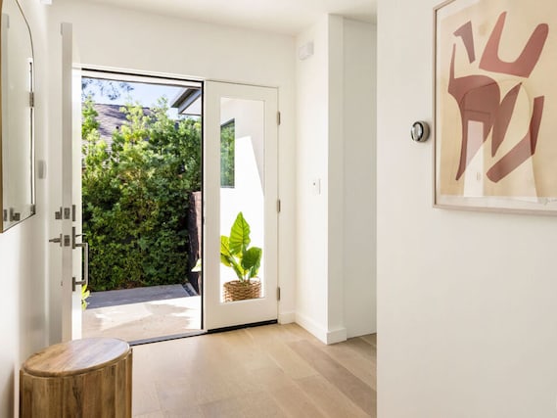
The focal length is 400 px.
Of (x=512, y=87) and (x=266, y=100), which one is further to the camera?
(x=266, y=100)

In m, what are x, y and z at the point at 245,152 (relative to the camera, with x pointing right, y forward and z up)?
(-0.30, 3.68, 0.52)

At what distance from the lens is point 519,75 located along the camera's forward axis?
125 cm

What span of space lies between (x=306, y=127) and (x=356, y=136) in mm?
468

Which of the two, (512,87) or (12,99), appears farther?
(12,99)

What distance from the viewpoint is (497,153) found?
1330 mm

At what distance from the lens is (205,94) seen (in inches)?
138

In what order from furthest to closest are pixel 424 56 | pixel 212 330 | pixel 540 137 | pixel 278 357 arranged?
pixel 212 330 → pixel 278 357 → pixel 424 56 → pixel 540 137

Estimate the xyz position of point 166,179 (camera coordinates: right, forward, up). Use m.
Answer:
(-1.56, 5.70, 0.41)

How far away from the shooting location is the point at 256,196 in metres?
3.73

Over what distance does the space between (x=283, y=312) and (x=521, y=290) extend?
8.92 feet

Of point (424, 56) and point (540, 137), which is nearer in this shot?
point (540, 137)

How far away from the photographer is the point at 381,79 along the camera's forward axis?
6.39 ft

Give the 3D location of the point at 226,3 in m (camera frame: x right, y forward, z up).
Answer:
(-0.39, 3.09, 1.56)

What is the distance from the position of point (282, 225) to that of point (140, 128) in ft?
9.73

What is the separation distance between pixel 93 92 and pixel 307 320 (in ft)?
14.0

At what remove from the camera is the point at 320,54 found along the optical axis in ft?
11.1

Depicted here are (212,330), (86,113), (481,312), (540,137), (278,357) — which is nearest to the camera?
(540,137)

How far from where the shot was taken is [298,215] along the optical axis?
380 centimetres

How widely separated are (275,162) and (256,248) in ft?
2.67

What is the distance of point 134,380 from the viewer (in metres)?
2.70

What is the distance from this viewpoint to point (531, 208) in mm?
1219

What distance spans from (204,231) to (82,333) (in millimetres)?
1459
